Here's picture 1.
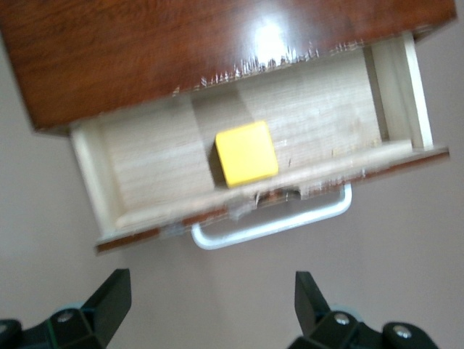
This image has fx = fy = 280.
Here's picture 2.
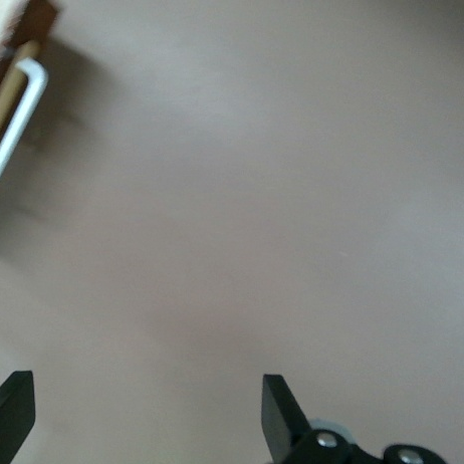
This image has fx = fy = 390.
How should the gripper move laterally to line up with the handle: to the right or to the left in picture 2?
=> left
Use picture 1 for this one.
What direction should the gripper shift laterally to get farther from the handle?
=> left
